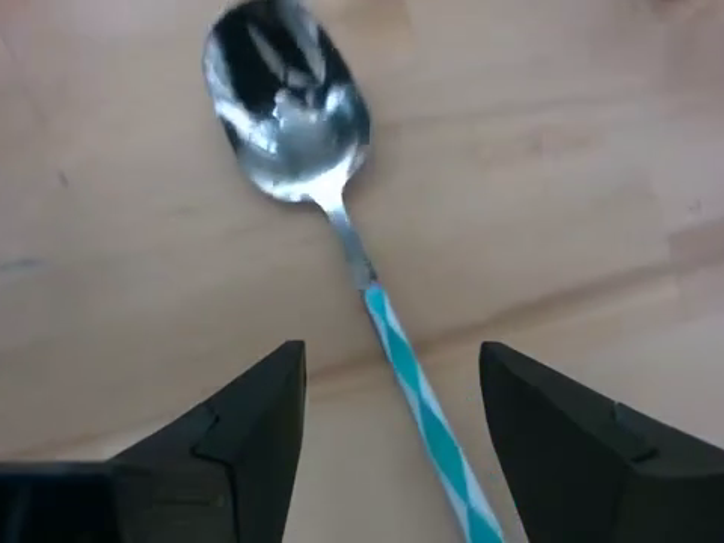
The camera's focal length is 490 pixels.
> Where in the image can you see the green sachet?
not in this picture
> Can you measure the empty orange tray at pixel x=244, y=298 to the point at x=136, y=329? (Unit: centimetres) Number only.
no empty orange tray in view
